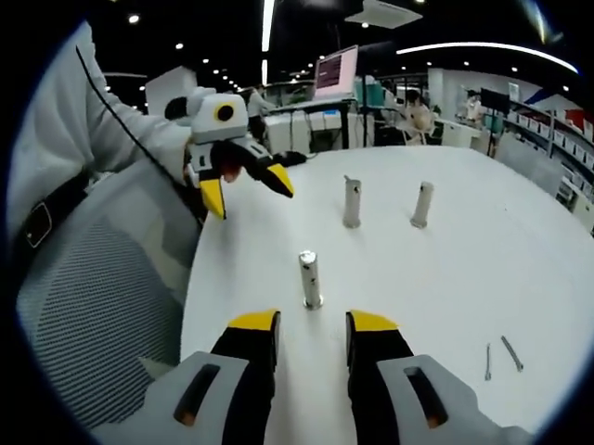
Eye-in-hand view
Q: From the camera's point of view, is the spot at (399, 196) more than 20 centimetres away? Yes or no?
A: Yes
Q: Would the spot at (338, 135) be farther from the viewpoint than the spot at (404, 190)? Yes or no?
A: Yes
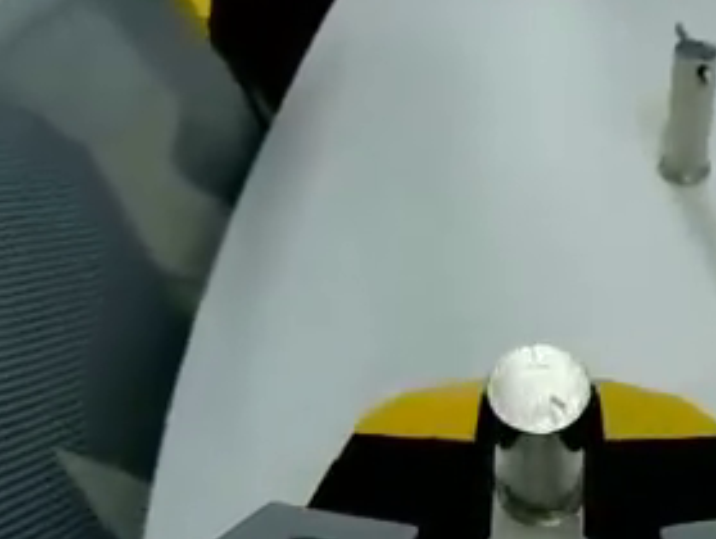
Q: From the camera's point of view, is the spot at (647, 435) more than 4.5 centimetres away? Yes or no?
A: Yes
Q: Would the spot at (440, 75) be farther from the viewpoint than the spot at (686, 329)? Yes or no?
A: Yes
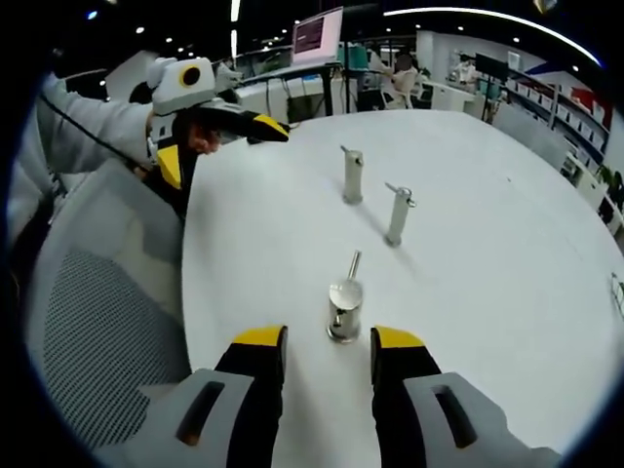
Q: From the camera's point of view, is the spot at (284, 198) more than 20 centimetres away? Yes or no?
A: Yes
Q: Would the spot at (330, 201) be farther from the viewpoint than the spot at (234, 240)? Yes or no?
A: Yes
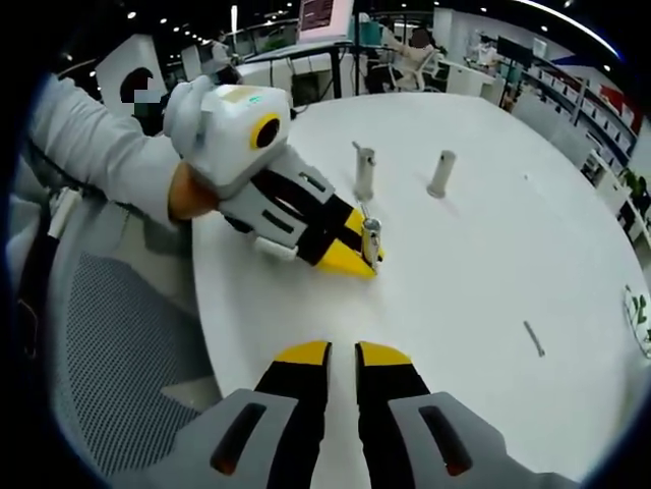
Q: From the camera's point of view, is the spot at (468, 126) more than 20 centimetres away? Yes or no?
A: Yes
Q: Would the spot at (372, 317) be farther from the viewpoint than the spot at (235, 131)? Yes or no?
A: Yes
